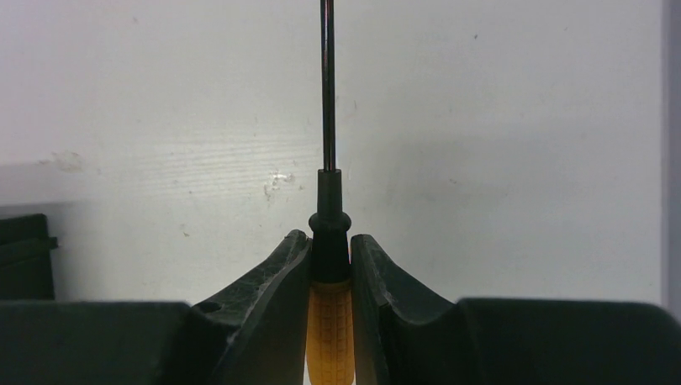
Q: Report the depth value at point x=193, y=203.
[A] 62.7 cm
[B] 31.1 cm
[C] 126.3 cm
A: [B]
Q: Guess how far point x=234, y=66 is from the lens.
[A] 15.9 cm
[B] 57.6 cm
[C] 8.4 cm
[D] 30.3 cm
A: [D]
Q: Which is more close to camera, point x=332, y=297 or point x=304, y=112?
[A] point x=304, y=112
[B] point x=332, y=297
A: [B]
